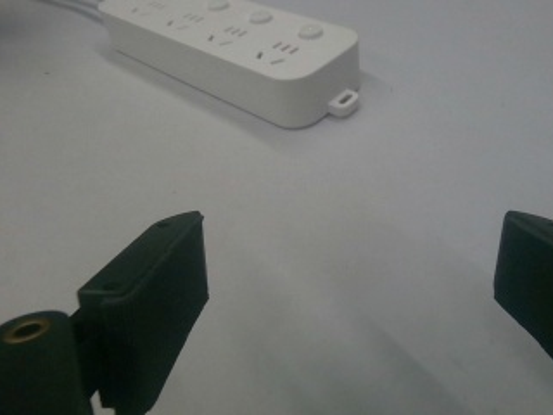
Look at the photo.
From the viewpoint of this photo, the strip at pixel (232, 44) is 222 millimetres away.
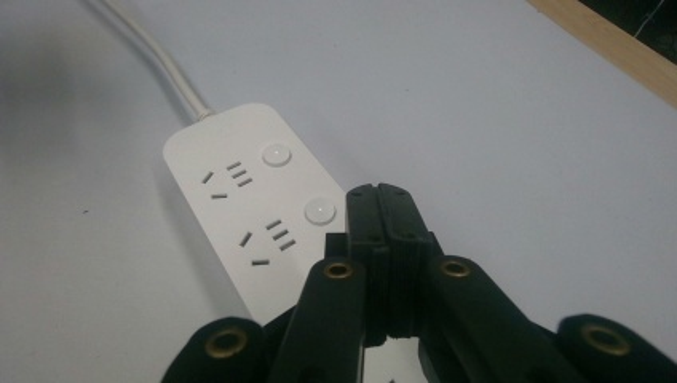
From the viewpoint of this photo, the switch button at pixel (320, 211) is 167 millimetres away.
